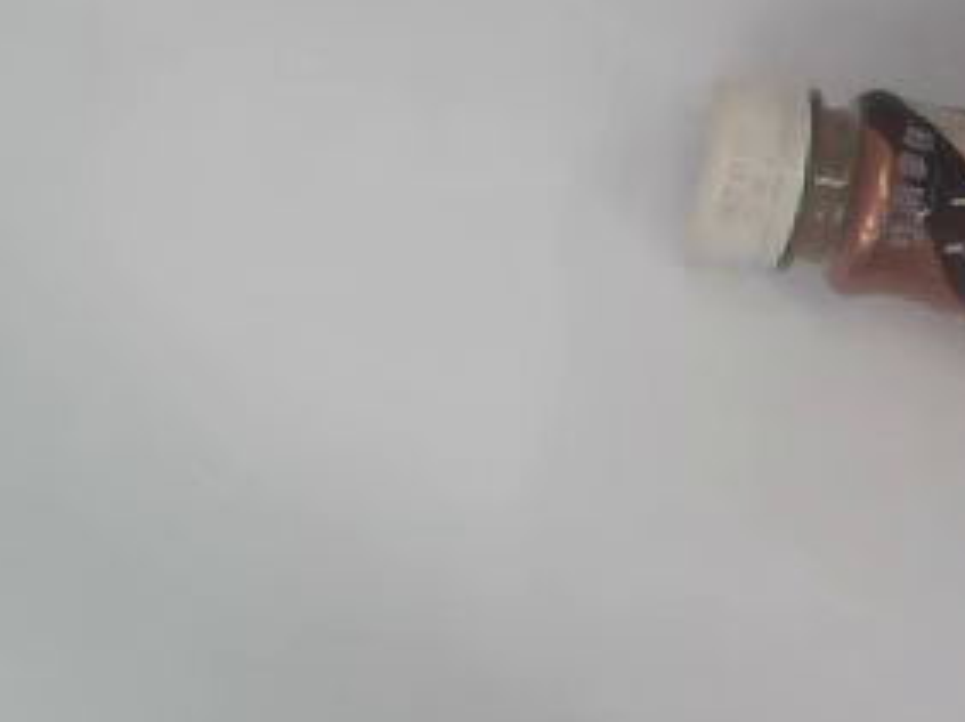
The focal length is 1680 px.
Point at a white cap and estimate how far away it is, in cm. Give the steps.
Location: (747, 196)
Edges: (739, 260), (767, 88)
Apparent size = √((767 - 739)² + (260 - 88)²) = 174 px
Physical size ≈ 3.1 cm
Depth = focal length · physical size / apparent size = 1680 · 3.1 / 174 = 29.9 cm
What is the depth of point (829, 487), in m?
0.347
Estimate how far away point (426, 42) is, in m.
0.326
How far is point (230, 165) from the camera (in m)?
0.322
